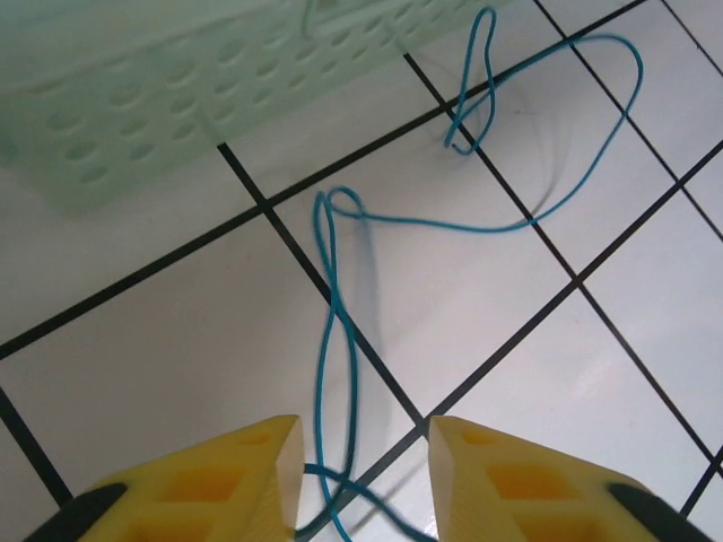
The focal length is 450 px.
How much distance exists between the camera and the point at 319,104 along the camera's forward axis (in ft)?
0.61

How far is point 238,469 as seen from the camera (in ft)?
0.23

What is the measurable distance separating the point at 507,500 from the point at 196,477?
1.90 inches

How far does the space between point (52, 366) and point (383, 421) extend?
0.352 ft

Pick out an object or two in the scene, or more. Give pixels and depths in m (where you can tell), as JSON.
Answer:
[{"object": "thin blue cable", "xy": [336, 315]}, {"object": "pale green basket", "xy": [136, 102], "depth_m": 0.112}, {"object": "white tiled tabletop", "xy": [147, 373], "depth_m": 0.141}]

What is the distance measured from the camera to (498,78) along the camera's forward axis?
22.2 centimetres

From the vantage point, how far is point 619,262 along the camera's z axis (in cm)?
21.2

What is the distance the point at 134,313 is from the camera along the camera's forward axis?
0.14 meters

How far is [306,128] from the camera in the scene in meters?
0.18

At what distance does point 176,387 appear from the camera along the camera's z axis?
14.2 cm

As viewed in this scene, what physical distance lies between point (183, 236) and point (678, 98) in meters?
0.29

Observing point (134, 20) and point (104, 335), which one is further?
point (104, 335)

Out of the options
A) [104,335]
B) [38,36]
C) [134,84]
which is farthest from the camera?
[104,335]

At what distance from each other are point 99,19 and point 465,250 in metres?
0.15

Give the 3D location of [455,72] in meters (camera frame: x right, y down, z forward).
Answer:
(0.047, -0.097, 0.214)

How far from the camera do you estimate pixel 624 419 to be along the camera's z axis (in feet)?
0.62

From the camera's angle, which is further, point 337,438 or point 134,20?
point 337,438

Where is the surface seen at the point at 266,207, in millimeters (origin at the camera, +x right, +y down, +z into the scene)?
(-35, -25, 167)
